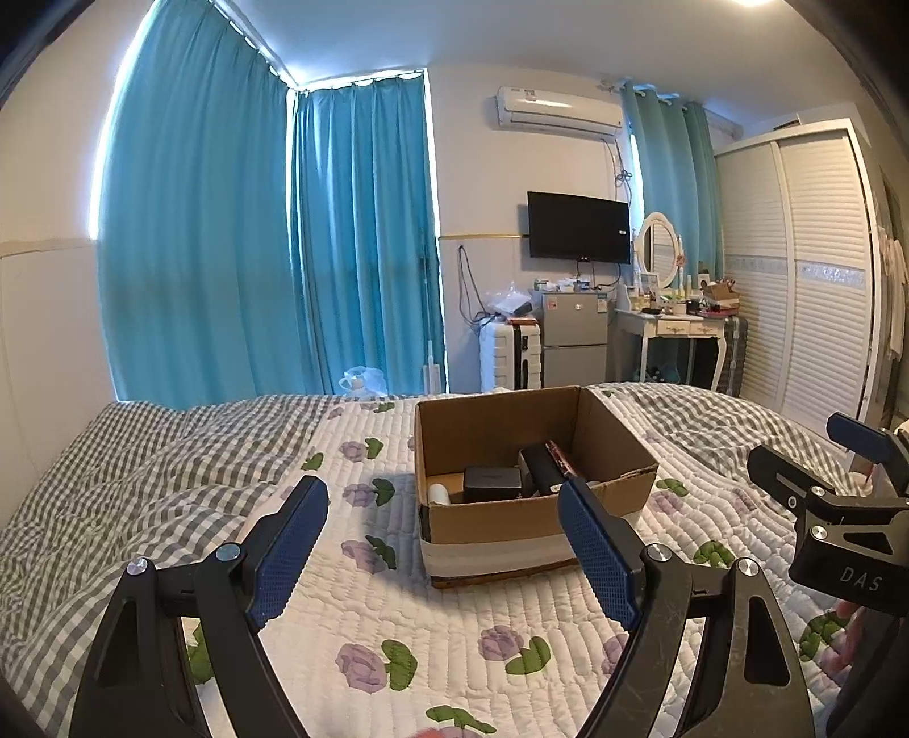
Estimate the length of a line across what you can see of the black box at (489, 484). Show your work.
Real size ≈ 6.3 cm
Opposite edges: (463, 484), (521, 484)
Size in pixels = 521 − 463 = 58 px
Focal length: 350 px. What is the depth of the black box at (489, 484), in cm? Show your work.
Depth = focal length × real size ÷ size in pixels = 350 × 6.3 ÷ 58 = 38.0 cm
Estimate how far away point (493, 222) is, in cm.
200.1
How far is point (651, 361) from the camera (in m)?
2.059
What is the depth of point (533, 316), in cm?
183.1
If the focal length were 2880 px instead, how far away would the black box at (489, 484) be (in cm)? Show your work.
Depth = focal length × real size ÷ size in pixels = 2880 × 6.3 ÷ 58 = 312.8 cm
